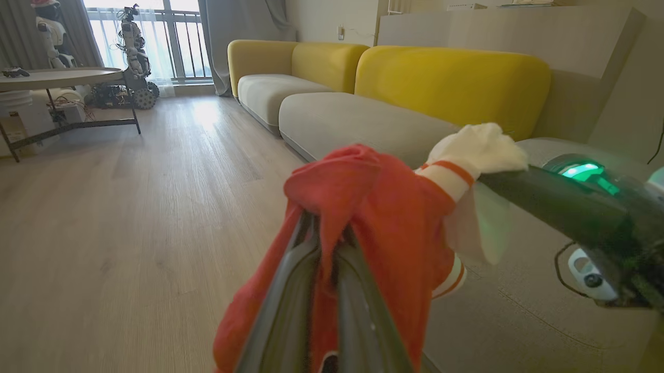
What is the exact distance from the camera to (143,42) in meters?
2.542

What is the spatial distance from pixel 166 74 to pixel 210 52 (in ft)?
2.093

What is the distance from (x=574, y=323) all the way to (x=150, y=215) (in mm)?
1301

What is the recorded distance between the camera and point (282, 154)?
1.676 metres

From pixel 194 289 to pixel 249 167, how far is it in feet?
2.739

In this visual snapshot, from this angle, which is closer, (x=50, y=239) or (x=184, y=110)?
(x=50, y=239)

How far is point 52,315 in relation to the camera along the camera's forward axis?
0.635 m

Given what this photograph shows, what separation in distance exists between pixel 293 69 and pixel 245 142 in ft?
4.442

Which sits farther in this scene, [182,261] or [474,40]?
[474,40]

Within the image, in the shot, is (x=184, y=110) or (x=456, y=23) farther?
(x=184, y=110)

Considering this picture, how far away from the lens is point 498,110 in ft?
3.443

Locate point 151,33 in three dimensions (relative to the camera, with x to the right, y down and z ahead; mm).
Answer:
(-2102, -1723, 2904)

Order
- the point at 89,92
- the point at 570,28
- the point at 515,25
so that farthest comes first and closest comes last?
the point at 89,92 > the point at 515,25 > the point at 570,28

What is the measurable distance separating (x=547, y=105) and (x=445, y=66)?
1.628 ft

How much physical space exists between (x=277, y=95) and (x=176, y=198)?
98.5cm

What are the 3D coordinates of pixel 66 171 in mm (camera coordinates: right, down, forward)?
(-1472, -45, 1353)

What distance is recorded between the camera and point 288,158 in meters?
1.604

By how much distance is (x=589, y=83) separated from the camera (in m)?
0.992

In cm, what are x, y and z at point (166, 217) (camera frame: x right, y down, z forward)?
(-67.2, 16.0, 103.5)

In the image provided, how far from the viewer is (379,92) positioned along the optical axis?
163.0 centimetres

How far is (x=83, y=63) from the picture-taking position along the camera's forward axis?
2.524 metres

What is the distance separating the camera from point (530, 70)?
99.2cm

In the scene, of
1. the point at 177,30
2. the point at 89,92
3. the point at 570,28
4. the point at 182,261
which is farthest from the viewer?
the point at 177,30
